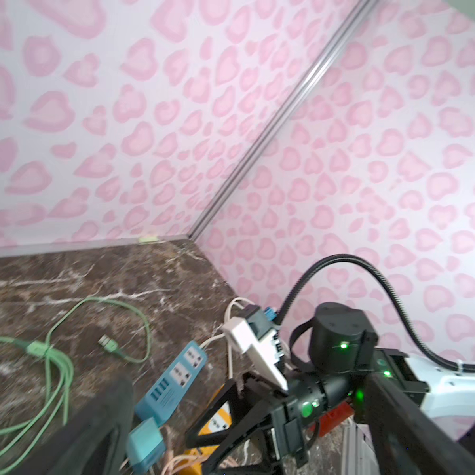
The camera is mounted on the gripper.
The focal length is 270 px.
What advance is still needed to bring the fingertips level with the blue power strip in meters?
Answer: approx. 0.205 m
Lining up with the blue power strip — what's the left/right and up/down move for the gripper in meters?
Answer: left by 0.134 m; down by 0.313 m
